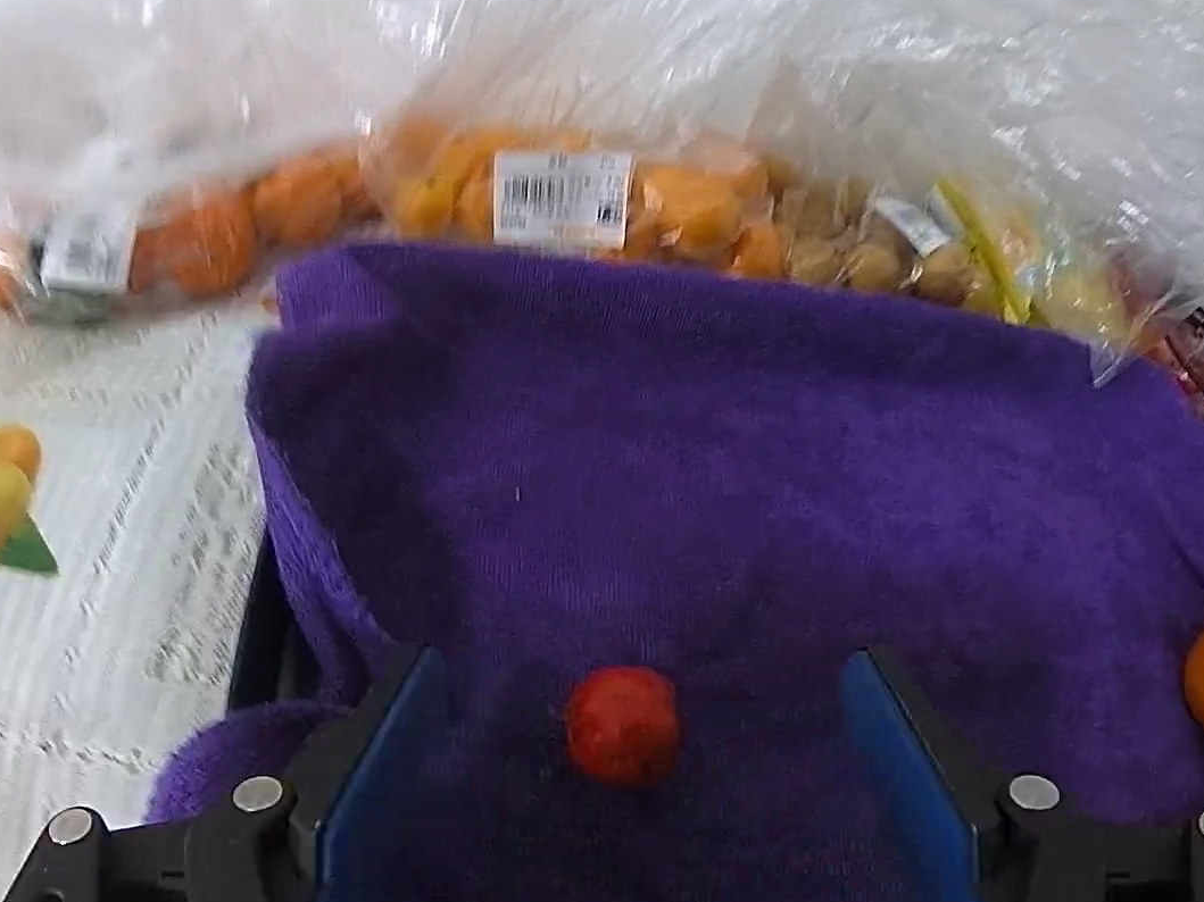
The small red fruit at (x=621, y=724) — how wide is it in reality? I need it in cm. 2.2 centimeters.
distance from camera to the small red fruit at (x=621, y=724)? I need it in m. 0.125 meters.
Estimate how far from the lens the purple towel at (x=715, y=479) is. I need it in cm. 20.3 centimeters.
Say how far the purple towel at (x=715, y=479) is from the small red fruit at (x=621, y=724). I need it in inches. 3.7 inches.
